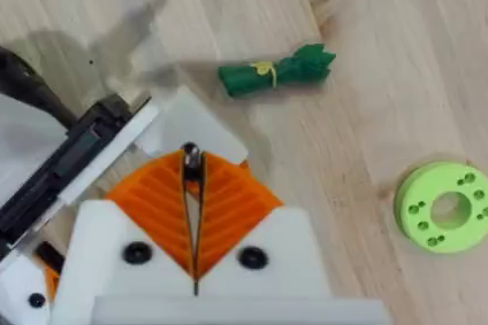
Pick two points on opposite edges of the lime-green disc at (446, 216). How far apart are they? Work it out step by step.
Real span ≈ 8.7 cm
Edges: (446, 162), (446, 252)
Apparent span = 252 − 162 = 90 px
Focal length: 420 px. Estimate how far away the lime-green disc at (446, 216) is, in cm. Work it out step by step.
Depth = focal length × real span ÷ apparent span = 420 × 8.7 ÷ 90 = 40.6 cm
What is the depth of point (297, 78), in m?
0.381
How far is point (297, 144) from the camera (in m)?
0.409
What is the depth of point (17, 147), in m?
0.191
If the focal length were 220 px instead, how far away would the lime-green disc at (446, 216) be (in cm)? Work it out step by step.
Depth = focal length × real span ÷ apparent span = 220 × 8.7 ÷ 90 = 21.3 cm
